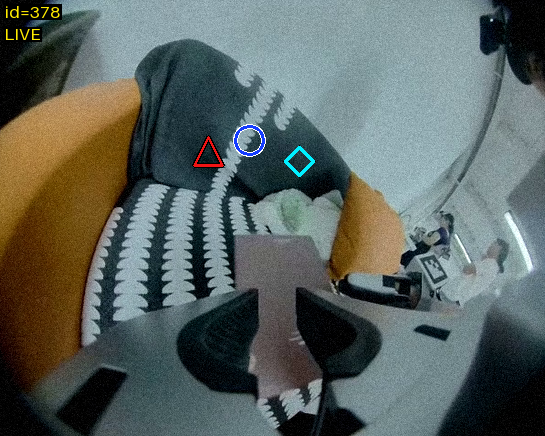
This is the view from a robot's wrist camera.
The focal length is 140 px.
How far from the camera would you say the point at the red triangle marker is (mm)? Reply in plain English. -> It's 279mm away.
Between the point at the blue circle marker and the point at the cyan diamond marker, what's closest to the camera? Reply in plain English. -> The closer one is the point at the blue circle marker.
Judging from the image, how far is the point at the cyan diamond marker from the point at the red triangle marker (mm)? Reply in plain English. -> They're about 263mm apart.
